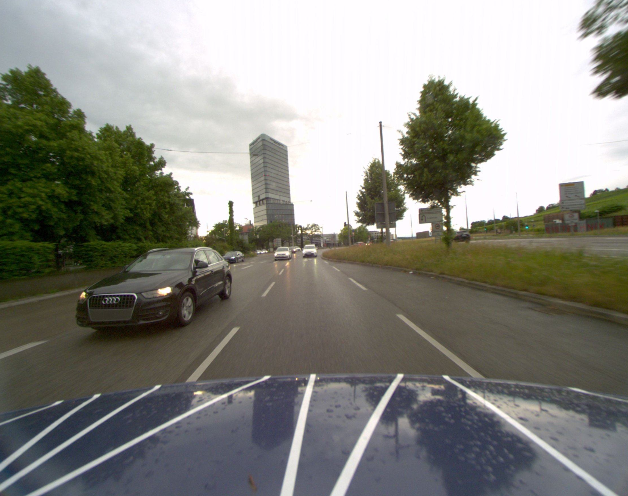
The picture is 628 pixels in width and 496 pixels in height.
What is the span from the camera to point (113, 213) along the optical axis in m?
18.3

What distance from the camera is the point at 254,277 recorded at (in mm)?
14087

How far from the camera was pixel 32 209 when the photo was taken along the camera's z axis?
12544 mm

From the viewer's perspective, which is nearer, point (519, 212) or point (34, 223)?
point (34, 223)

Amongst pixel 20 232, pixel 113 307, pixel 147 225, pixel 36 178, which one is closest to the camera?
pixel 113 307

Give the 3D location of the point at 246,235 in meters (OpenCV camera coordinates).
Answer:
(-12.72, -2.29, 48.97)

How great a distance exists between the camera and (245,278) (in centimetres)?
1370

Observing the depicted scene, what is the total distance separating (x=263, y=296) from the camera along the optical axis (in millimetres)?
8689

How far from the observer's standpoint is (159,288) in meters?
4.85

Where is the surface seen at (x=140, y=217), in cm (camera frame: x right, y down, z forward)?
(-1470, -254, 2182)

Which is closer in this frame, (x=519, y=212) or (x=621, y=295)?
(x=621, y=295)

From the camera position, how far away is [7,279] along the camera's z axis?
10.9 meters

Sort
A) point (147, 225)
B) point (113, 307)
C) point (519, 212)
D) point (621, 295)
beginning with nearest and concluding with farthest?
point (113, 307), point (621, 295), point (147, 225), point (519, 212)

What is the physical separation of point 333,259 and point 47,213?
1851 cm

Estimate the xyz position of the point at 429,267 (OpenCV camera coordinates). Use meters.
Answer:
(5.33, 0.91, 11.95)

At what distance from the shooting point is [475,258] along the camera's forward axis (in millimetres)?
10904

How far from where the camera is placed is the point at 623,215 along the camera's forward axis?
4961cm

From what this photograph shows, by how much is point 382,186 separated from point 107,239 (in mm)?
26170

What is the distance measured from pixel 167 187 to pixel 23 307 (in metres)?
15.9

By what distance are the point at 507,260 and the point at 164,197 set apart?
25.9 meters

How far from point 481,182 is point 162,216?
81.0ft

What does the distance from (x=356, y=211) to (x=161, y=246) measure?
20.0 metres

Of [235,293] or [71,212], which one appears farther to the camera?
[71,212]
